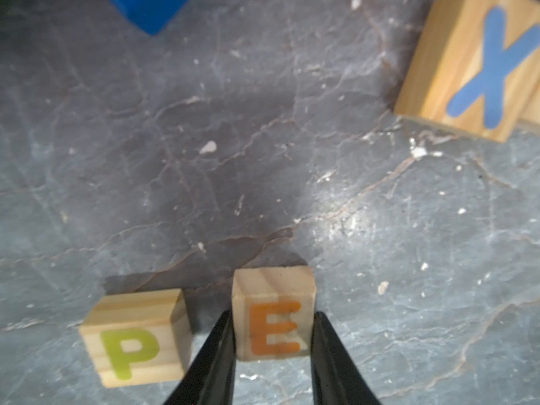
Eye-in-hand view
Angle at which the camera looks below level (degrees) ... 68°
